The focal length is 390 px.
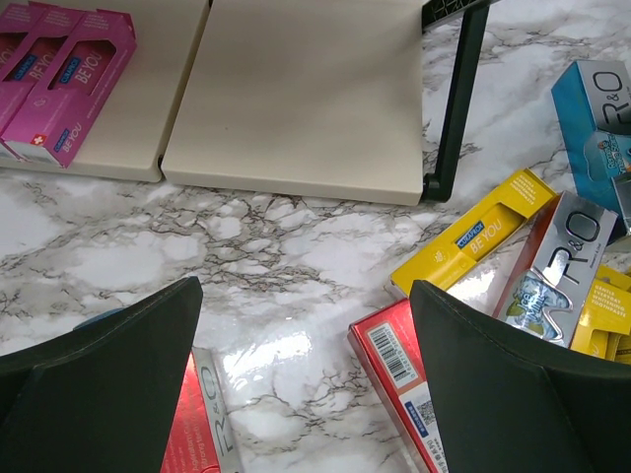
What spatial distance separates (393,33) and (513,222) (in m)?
0.230

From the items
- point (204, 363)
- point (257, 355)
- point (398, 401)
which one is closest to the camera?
point (398, 401)

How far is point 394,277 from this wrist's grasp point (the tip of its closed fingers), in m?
0.165

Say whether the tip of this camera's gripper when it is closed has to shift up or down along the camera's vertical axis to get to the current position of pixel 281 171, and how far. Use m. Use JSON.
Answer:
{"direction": "up", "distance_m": 0.079}

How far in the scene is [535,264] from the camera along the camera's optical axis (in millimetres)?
295

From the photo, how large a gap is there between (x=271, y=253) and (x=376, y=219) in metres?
0.100

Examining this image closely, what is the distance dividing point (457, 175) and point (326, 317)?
18.6 centimetres

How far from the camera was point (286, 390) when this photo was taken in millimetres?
301

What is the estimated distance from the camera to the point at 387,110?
0.362 meters

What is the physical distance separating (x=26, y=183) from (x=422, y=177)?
1.206ft

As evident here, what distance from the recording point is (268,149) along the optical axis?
345 mm

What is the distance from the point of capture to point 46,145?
306 millimetres

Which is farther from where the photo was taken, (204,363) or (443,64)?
(443,64)

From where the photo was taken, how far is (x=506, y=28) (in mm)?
441

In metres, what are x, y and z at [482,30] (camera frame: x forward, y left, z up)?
(0.289, -0.125, 0.160)

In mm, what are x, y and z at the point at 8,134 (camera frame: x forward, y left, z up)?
(307, 249, 86)

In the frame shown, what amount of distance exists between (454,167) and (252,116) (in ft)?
0.612

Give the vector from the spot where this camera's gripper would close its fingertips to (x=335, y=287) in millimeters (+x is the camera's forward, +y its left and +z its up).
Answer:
(182, -21, -21)

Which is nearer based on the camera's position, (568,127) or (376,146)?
(376,146)

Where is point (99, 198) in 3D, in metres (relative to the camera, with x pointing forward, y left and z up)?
(0.357, 0.204, 0.040)

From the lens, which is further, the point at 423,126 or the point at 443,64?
the point at 443,64

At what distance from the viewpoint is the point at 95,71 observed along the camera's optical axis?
35.1 centimetres

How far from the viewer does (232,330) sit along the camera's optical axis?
0.317 m

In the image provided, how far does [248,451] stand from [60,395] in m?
0.247

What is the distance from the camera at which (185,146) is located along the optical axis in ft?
1.131

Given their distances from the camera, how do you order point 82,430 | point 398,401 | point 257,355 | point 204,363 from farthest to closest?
point 257,355, point 204,363, point 398,401, point 82,430

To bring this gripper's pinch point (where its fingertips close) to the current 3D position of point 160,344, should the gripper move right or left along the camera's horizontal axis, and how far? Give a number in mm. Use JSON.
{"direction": "left", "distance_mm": 42}
